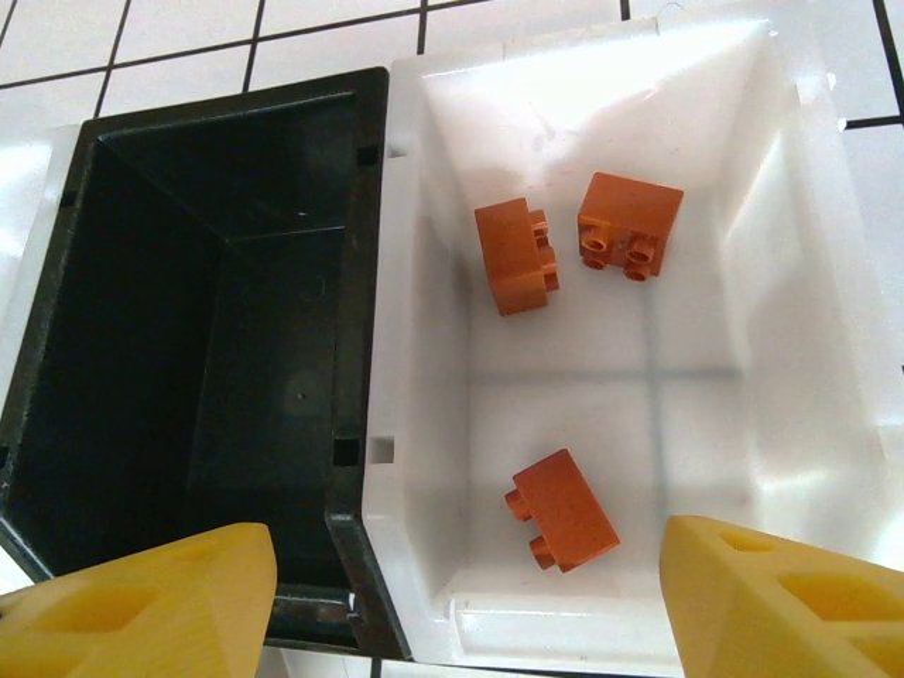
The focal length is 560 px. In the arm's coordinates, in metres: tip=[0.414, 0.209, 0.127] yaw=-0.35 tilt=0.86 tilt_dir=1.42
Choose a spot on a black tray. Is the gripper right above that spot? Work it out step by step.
Black tray: at (189, 387)
Going straight down, the gripper lands at: (528, 556)
Error right in the image ≈ -0.136 m
Error up in the image ≈ 0.067 m
Image right, in the arm's axes = (cos(yaw), sin(yaw)) = (cos(-0.35), sin(-0.35)) = (0.939, -0.343)
Image up, in the arm's axes = (-sin(yaw), cos(yaw)) = (0.343, 0.939)
Move = error right × image right + error up × image up = -0.136 × (0.939, -0.343) + 0.067 × (0.343, 0.939) = (-0.105, 0.110) m
Target = tip + move = (0.414, 0.209) + (-0.105, 0.110) = (0.309, 0.319) m
Distance to move = √((-0.105)² + 0.110²) = 0.152 m
Lined up (within 0.02 m)? 0.152 ≥ 0.02, so no
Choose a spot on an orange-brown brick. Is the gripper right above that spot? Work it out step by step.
Orange-brown brick: at (626, 218)
Going straight down, the gripper lands at: (528, 556)
Error right in the image ≈ 0.043 m
Error up in the image ≈ 0.107 m
Image right, in the arm's axes = (cos(yaw), sin(yaw)) = (cos(-0.35), sin(-0.35)) = (0.939, -0.343)
Image up, in the arm's axes = (-sin(yaw), cos(yaw)) = (0.343, 0.939)
Move = error right × image right + error up × image up = 0.043 × (0.939, -0.343) + 0.107 × (0.343, 0.939) = (0.077, 0.086) m
Target = tip + move = (0.414, 0.209) + (0.077, 0.086) = (0.491, 0.295) m
Distance to move = √(0.077² + 0.086²) = 0.115 m
Lined up (within 0.02 m)? 0.115 ≥ 0.02, so no
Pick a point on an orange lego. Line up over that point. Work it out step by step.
Orange lego: at (554, 495)
Going straight down, the gripper lands at: (528, 556)
Error right in the image ≈ 0.010 m
Error up in the image ≈ 0.016 m
Image right, in the arm's axes = (cos(yaw), sin(yaw)) = (cos(-0.35), sin(-0.35)) = (0.939, -0.343)
Image up, in the arm's axes = (-sin(yaw), cos(yaw)) = (0.343, 0.939)
Move = error right × image right + error up × image up = 0.010 × (0.939, -0.343) + 0.016 × (0.343, 0.939) = (0.015, 0.012) m
Target = tip + move = (0.414, 0.209) + (0.015, 0.012) = (0.429, 0.221) m
Distance to move = √(0.015² + 0.012²) = 0.019 m
Lined up already (within 0.02 m)? 0.019 < 0.02, so yes
